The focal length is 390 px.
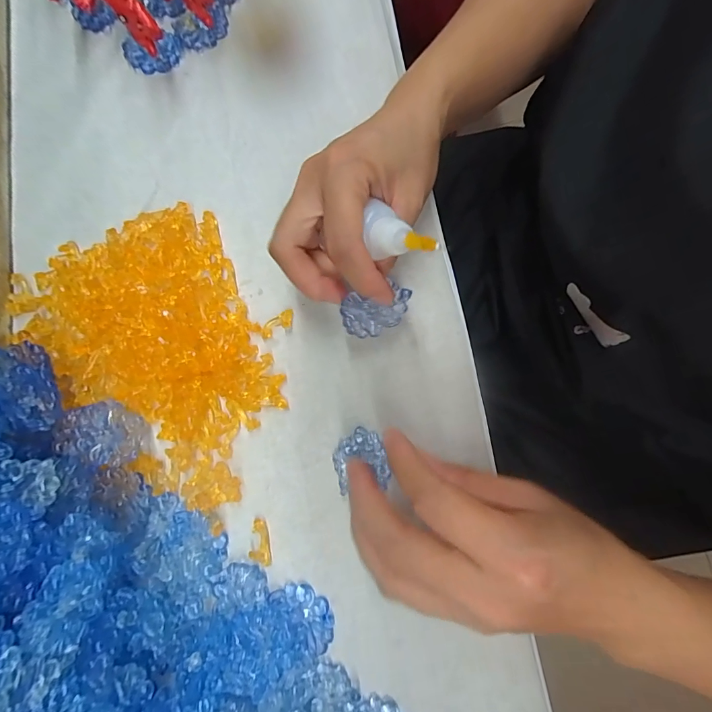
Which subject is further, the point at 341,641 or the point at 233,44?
the point at 233,44

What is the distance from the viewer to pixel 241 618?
19.9 cm

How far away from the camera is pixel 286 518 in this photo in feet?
0.701

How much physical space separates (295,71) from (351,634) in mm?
344

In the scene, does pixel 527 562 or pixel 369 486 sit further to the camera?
pixel 369 486

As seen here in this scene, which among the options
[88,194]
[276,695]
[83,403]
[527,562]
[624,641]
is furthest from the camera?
[88,194]

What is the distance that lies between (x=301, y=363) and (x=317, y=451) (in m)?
0.052

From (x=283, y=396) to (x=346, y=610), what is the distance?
0.393ft

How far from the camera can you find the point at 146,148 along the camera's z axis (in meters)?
0.255

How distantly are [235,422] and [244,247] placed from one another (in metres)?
0.108

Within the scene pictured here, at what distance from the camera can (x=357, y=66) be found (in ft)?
0.853

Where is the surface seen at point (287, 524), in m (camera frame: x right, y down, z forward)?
(-0.038, 0.093, 0.213)

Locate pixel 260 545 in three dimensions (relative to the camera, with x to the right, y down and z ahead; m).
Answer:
(-0.052, 0.103, 0.210)

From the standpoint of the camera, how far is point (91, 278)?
0.232 meters

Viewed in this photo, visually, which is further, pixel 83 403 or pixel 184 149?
pixel 184 149

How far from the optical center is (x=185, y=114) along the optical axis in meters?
0.257

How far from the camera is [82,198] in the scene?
0.252 metres

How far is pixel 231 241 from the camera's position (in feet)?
0.794

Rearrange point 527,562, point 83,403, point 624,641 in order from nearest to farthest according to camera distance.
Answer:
point 527,562
point 624,641
point 83,403

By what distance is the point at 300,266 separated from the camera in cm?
18.8

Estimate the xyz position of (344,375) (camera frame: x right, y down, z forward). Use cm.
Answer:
(-0.7, 1.2, 22.7)
